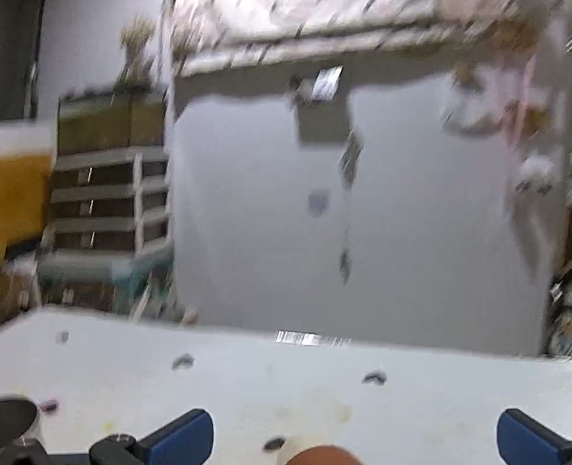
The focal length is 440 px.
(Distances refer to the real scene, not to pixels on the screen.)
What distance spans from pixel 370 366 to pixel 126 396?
311mm

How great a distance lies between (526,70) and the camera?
94.5cm

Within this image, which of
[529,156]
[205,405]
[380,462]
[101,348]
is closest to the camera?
[380,462]

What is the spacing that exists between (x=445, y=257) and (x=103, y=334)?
33.65 inches

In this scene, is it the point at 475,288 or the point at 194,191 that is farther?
the point at 194,191

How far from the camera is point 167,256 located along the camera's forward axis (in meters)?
1.335

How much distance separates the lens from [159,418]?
17.13 inches

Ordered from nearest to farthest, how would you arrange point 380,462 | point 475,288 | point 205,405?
point 380,462
point 205,405
point 475,288

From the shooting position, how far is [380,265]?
1.174 m

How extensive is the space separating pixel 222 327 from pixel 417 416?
1003 mm

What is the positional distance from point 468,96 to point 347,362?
0.801m

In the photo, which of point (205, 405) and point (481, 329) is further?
point (481, 329)

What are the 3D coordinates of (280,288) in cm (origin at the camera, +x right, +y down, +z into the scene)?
(-1.5, 16.3, 128.0)

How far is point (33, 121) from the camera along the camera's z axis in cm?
143.8

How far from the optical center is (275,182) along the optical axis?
1.233 m

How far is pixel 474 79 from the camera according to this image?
1008 millimetres

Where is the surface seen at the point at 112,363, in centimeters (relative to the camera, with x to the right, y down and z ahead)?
(-24.8, 17.1, 56.3)

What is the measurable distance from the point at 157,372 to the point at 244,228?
0.776 metres

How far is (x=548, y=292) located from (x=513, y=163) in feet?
1.195

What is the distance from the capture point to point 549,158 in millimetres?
967

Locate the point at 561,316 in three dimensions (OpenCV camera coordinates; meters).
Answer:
(0.752, 0.214, 1.024)

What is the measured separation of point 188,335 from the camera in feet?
2.123
